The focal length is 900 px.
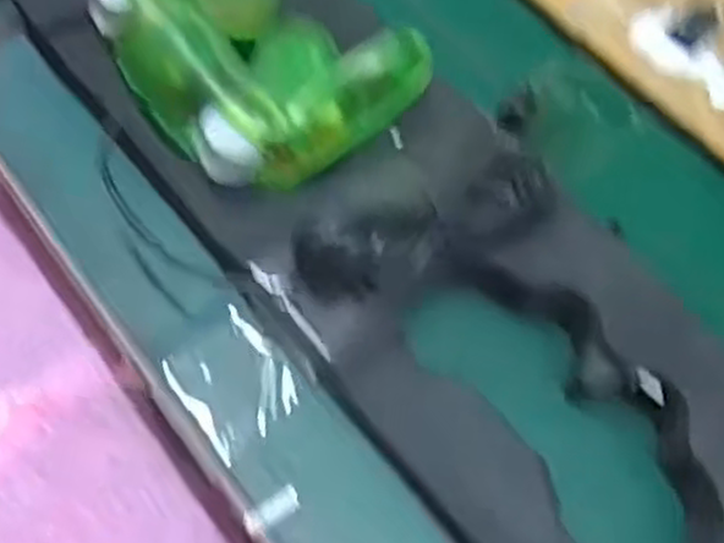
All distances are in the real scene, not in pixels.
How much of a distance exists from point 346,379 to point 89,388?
16.7cm

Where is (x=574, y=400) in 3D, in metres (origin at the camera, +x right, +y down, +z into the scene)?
(0.086, 0.052, 0.389)

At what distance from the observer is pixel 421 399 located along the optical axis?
13.98 inches

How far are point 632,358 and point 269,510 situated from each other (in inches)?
5.96

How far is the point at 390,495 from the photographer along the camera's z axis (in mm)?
361

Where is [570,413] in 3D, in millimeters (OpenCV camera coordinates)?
(84, 57, 388)

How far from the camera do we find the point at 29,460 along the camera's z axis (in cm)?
43.9

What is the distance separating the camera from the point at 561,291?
374 mm

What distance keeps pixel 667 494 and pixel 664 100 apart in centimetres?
18.0

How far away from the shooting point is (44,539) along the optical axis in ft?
1.405

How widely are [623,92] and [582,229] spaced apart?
0.315ft

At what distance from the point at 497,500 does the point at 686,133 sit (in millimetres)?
203

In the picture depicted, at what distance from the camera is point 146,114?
371 mm

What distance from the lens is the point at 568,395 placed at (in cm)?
38.9

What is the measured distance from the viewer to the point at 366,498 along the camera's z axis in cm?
35.9

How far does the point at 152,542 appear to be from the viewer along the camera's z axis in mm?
433

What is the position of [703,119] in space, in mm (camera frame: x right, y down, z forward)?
(157, -72, 438)

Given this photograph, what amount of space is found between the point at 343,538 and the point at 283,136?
157mm
